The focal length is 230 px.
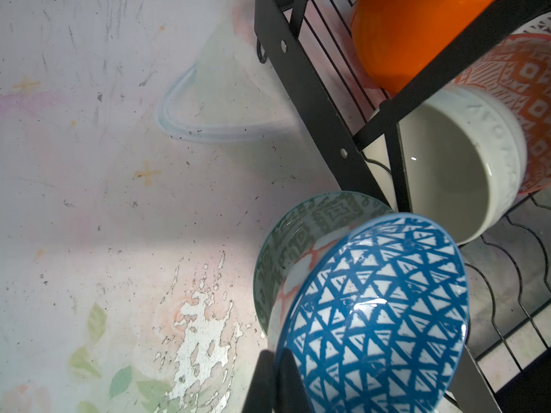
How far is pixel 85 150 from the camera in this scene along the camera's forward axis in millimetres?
226

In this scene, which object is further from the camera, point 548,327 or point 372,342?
point 548,327

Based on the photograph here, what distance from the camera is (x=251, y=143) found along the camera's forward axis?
0.24 metres

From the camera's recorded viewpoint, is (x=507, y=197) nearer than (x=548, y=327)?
Yes

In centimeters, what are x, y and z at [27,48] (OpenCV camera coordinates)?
(-23.9, -14.3, 23.6)

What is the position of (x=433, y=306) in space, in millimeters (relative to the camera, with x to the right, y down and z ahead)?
(91, 54, 129)

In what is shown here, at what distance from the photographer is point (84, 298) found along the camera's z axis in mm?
204

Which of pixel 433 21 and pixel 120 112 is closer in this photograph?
pixel 433 21

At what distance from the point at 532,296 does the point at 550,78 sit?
204 mm

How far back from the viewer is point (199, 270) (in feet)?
0.71

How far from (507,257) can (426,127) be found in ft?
0.70

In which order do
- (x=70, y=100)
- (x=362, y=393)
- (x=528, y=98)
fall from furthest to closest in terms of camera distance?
(x=70, y=100) > (x=528, y=98) > (x=362, y=393)

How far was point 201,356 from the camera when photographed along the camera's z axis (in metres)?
0.21

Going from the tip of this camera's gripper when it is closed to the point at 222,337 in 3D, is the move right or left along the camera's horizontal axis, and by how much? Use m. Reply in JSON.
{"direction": "left", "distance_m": 0.048}

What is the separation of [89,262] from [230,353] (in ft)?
0.50

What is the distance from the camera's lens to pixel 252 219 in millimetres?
231

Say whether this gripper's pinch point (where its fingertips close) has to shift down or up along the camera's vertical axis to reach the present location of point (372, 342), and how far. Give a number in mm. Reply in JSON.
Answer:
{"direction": "down", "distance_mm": 20}

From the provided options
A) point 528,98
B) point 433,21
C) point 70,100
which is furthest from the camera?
point 70,100

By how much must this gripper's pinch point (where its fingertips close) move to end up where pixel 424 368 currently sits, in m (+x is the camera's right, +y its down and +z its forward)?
(0.084, 0.026, 0.033)

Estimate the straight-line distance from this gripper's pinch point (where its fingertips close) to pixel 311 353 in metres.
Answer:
0.05

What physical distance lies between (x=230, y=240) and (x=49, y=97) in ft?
0.71

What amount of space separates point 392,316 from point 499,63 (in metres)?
0.21

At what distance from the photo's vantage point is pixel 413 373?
12.4cm

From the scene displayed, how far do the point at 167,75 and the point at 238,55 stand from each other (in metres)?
0.07

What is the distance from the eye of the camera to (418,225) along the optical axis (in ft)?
0.37

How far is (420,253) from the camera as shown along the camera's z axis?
12.5 cm

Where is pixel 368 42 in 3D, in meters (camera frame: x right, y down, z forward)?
(0.076, -0.124, 0.200)
